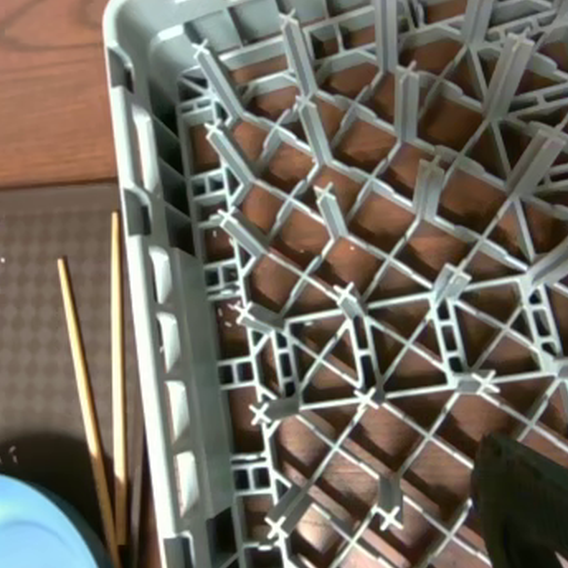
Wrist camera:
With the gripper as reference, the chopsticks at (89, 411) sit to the left.
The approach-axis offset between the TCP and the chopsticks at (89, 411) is 0.246 m.
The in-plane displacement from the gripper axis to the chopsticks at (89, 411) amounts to 0.091 m left and 0.177 m down.
